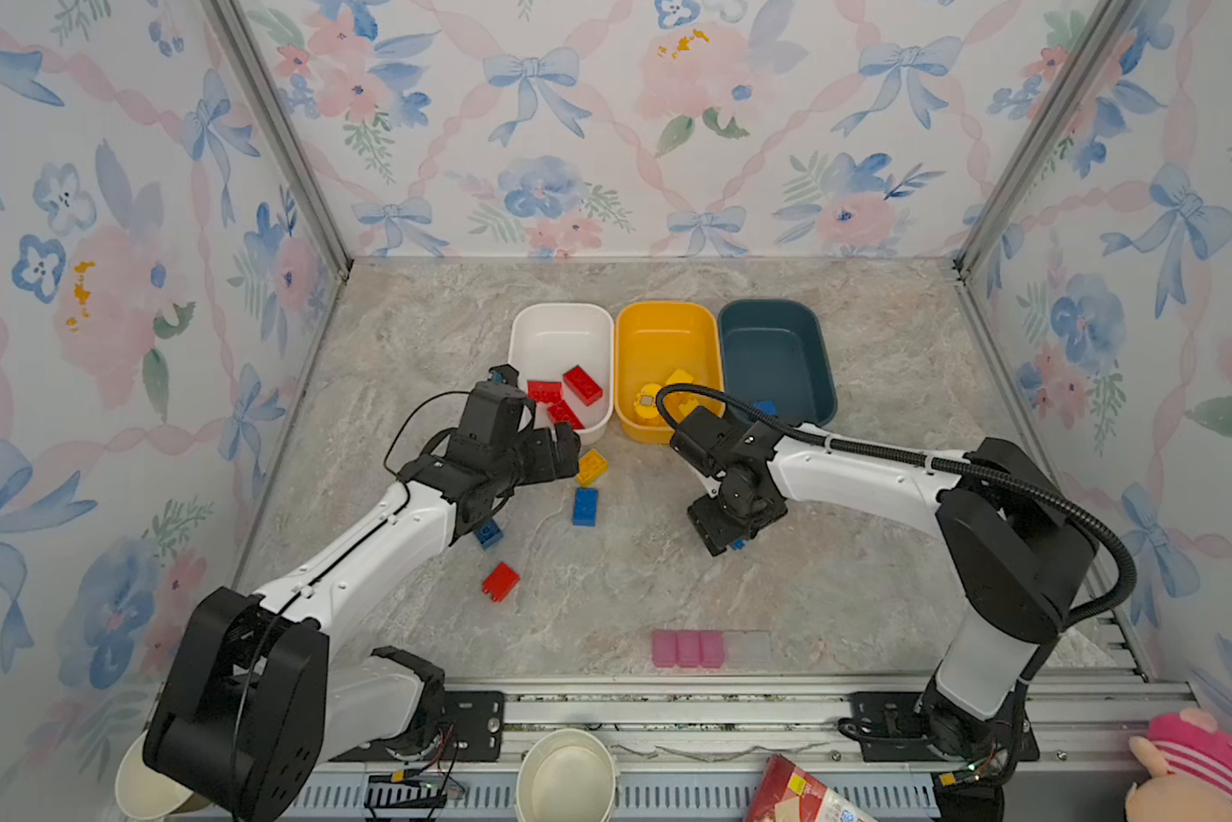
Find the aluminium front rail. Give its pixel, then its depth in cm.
(655, 727), 76.9 cm
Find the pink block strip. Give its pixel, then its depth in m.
(670, 648), 0.805 m
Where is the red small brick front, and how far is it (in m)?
(502, 580), 0.863 m
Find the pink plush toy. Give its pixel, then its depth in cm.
(1199, 768), 67.4 cm
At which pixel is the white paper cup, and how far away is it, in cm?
(564, 768), 74.6 cm
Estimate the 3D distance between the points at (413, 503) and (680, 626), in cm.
42.3
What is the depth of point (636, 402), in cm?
100.4
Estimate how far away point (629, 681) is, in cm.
80.0
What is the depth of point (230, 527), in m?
0.936
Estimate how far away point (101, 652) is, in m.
0.684
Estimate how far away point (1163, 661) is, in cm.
82.4
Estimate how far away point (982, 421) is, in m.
1.025
